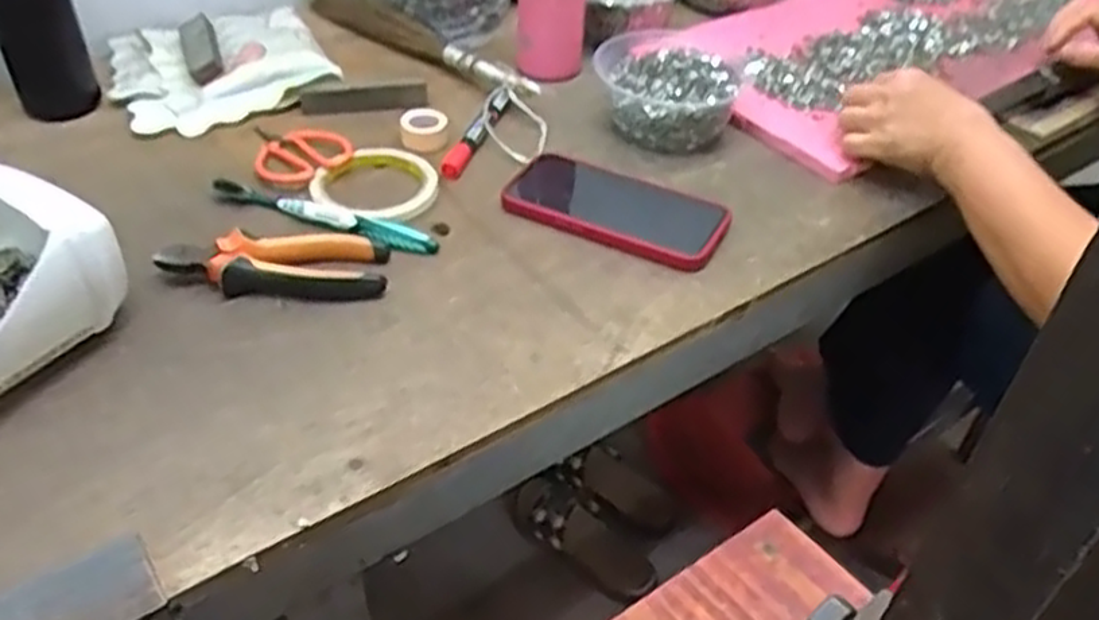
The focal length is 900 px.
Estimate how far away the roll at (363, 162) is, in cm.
70.4
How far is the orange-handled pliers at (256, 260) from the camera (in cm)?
61.6
